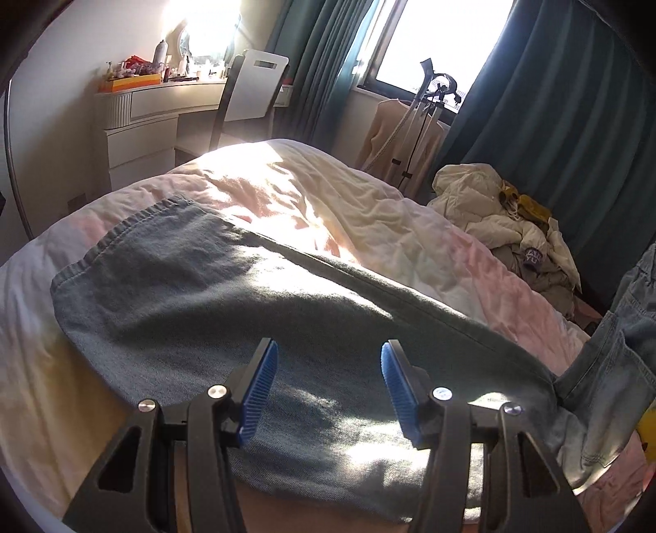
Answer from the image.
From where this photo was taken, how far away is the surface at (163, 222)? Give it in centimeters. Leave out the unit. 22.0
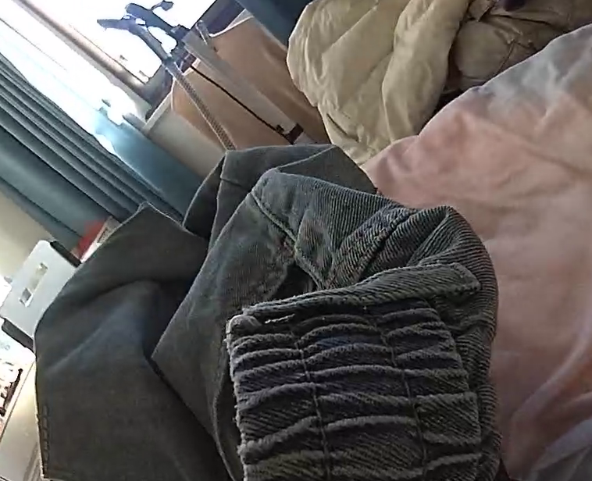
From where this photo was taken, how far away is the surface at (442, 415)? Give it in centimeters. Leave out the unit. 9.0
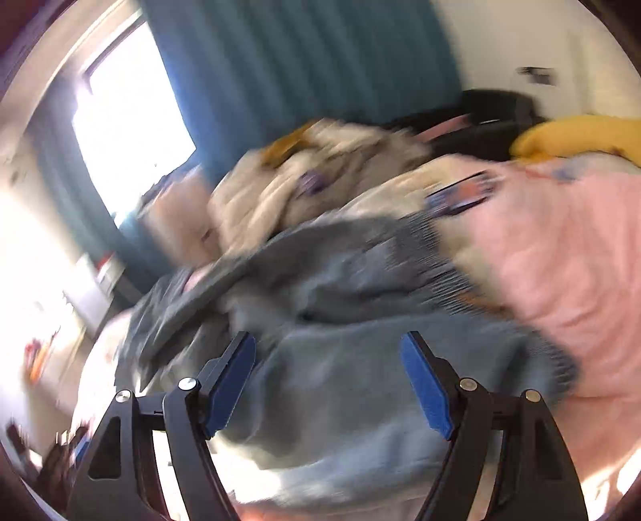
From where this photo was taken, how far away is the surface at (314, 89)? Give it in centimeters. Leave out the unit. 108.2
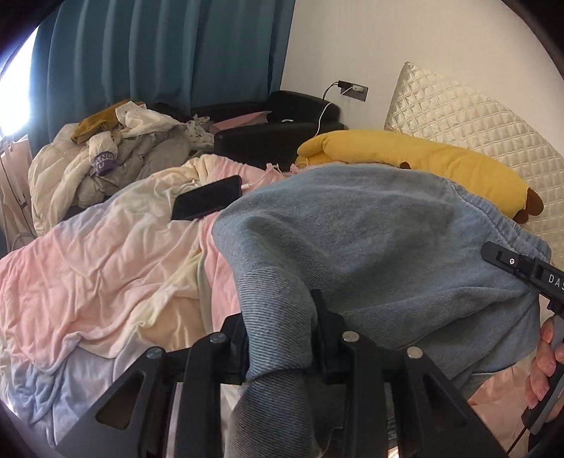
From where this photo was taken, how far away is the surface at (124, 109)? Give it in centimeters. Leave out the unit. 66.8
